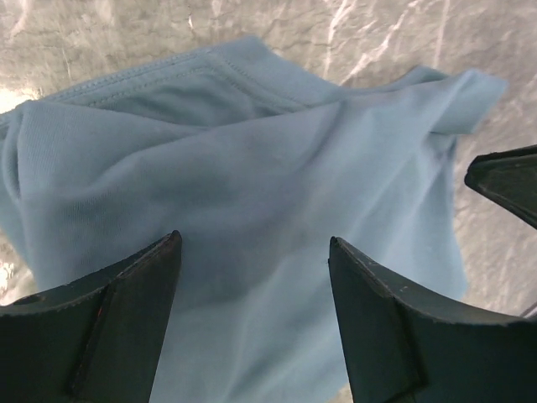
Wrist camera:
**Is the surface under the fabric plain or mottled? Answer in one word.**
Mottled

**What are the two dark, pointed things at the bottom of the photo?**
They are the black fingers of the gripper.

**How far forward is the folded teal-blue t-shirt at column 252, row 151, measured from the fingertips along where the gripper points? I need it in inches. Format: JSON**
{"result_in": 1.8}

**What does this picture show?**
A crumpled blue-grey piece of fabric lies on a shiny, mottled surface, with the black fingers of a gripper above it.

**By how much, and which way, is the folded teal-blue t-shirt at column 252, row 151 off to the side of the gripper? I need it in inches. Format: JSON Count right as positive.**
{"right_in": -0.1}

